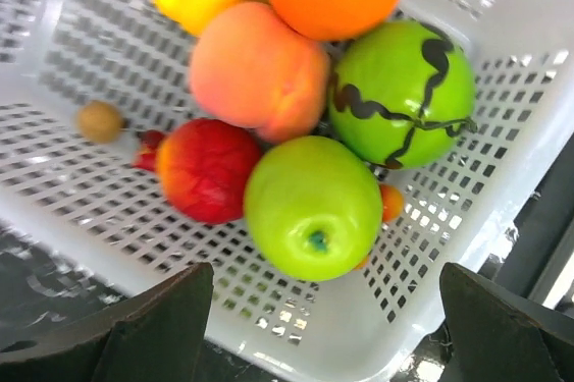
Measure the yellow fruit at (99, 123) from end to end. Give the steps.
Physical size ≈ 2.8 cm
Edge pixels: (99, 101), (99, 143)
Size in pixels = 143 - 101 = 42 px
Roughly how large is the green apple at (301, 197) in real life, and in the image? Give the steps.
Physical size ≈ 7.6 cm
Edge pixels: (263, 159), (363, 259)
Size in pixels = sqrt((363 - 263)^2 + (259 - 159)^2) = 141 px
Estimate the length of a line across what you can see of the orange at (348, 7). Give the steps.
Physical size ≈ 6.1 cm
Edge pixels: (273, 7), (395, 7)
Size in pixels = 395 - 273 = 122 px
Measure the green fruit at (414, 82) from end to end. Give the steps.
Physical size ≈ 7.3 cm
Edge pixels: (349, 147), (453, 44)
Size in pixels = sqrt((453 - 349)^2 + (147 - 44)^2) = 146 px
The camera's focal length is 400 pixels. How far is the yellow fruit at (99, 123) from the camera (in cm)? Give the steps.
Distance from the camera = focal length * physical size / size in pixels = 400 * 2.8 / 42 = 26.7 cm
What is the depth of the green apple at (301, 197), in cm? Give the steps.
Distance from the camera = focal length * physical size / size in pixels = 400 * 7.6 / 141 = 21.6 cm
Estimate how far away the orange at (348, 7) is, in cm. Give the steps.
Distance from the camera = focal length * physical size / size in pixels = 400 * 6.1 / 122 = 20.0 cm
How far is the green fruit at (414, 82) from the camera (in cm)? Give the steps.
Distance from the camera = focal length * physical size / size in pixels = 400 * 7.3 / 146 = 20.0 cm
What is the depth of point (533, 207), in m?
0.305
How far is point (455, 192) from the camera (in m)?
0.219
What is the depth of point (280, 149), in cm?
21.6
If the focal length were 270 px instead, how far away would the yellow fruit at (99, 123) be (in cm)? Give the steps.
Distance from the camera = focal length * physical size / size in pixels = 270 * 2.8 / 42 = 18.0 cm
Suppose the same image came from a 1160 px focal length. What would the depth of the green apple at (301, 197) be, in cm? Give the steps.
Distance from the camera = focal length * physical size / size in pixels = 1160 * 7.6 / 141 = 62.5 cm
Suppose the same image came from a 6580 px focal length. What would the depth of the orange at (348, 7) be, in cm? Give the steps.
Distance from the camera = focal length * physical size / size in pixels = 6580 * 6.1 / 122 = 329.0 cm
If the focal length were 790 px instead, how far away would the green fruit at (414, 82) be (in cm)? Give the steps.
Distance from the camera = focal length * physical size / size in pixels = 790 * 7.3 / 146 = 39.5 cm
